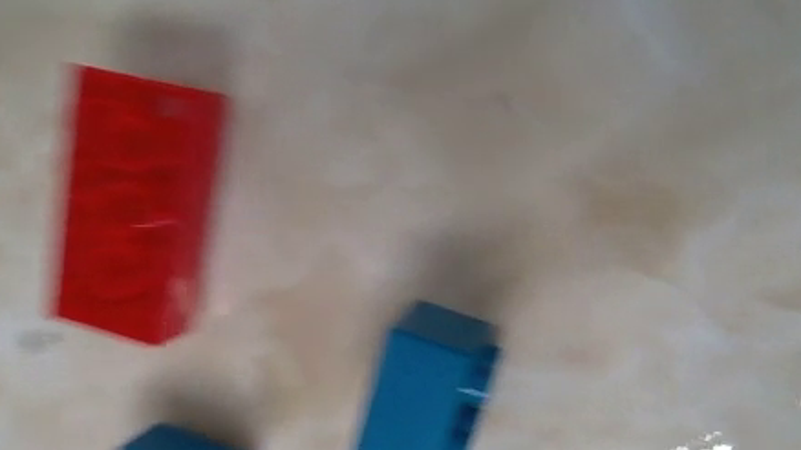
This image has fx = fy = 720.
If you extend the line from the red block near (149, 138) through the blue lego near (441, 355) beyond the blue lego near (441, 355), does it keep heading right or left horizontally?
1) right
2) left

1

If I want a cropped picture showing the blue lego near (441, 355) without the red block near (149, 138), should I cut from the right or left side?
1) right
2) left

2

